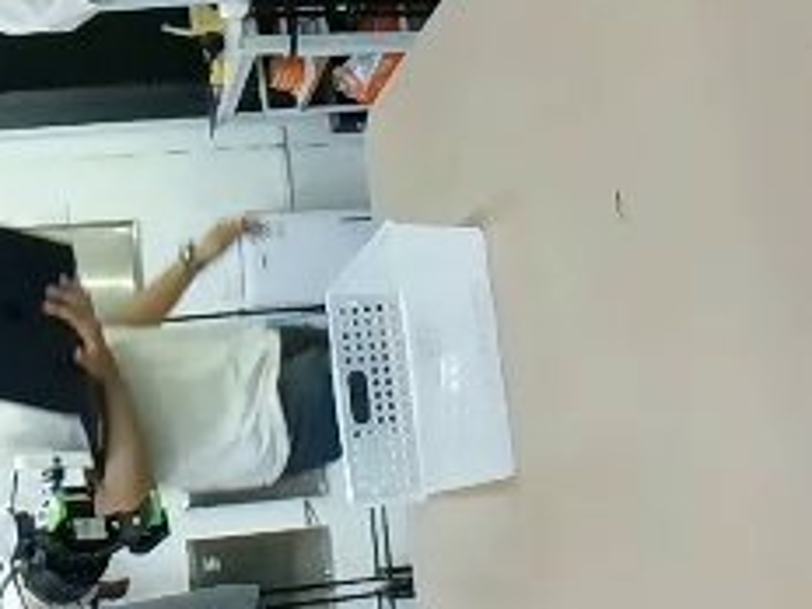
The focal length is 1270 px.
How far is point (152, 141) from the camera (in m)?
4.381
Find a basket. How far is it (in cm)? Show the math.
Location: (414, 302)
Opposite edges: (399, 227), (432, 491)
Size in pixels = sqrt((432 - 399)^2 + (491 - 227)^2) = 266 px
Actual size: about 19.5 cm
Distance = focal length * actual size / size in pixels = 1270 * 19.5 / 266 = 93.1 cm
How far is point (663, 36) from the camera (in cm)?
63.6
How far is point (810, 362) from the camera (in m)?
0.530
